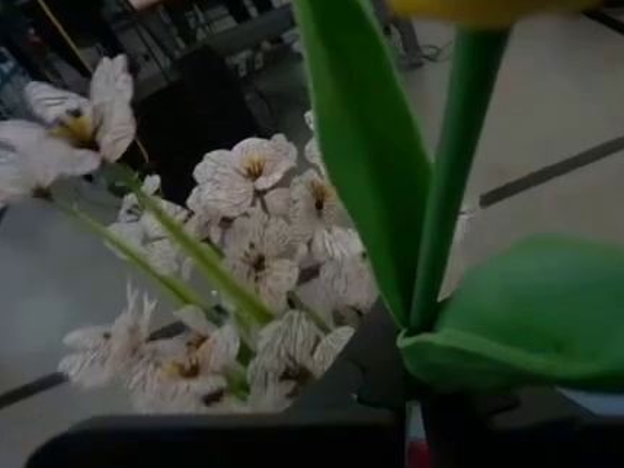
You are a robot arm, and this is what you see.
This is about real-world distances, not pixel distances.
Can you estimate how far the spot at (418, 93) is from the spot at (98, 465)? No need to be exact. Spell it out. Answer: Two hundred eighty-five centimetres.
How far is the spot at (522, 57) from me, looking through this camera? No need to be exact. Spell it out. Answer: Two hundred forty-seven centimetres.
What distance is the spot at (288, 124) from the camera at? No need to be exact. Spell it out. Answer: Two hundred sixty-nine centimetres.
